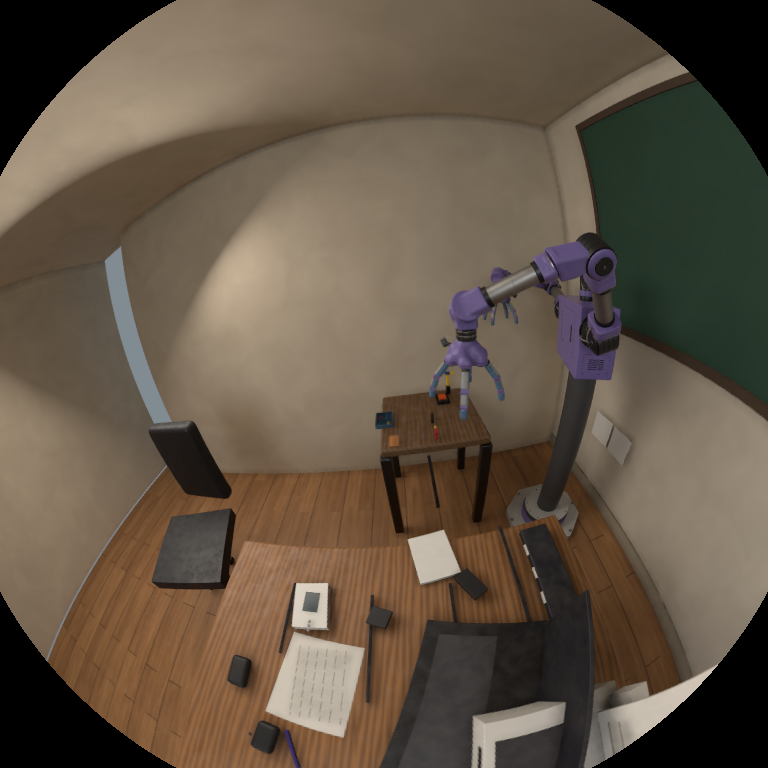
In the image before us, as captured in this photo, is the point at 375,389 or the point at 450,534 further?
the point at 375,389

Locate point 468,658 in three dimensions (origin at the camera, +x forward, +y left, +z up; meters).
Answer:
(0.374, -0.211, -0.686)

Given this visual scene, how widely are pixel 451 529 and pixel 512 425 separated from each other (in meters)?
1.02

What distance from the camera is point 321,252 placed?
150.4 centimetres

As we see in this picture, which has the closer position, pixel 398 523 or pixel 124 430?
pixel 398 523

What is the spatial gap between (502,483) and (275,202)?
260.0cm

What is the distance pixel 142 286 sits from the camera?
1.52 meters

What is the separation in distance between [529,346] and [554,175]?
134.7cm

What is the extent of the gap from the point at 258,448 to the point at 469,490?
6.050 feet

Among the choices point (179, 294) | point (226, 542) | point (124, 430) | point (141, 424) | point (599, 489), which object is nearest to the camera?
point (226, 542)

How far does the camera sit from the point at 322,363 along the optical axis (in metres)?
1.82

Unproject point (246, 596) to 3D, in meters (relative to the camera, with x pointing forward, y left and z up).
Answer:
(0.600, 0.467, -0.722)

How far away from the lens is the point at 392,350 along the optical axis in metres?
1.78

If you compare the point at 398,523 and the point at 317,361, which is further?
the point at 317,361

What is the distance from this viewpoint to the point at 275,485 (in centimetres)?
213.9

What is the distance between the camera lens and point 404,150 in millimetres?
1202

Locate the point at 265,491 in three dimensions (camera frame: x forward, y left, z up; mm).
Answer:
(2072, 1067, -968)

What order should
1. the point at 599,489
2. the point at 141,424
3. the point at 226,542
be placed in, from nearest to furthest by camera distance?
1. the point at 226,542
2. the point at 599,489
3. the point at 141,424

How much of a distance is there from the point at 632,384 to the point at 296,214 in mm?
2301

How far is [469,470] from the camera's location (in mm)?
2011

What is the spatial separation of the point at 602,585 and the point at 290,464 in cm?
259.1

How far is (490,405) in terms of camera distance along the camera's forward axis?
194.8 cm

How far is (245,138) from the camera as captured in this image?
0.96 m
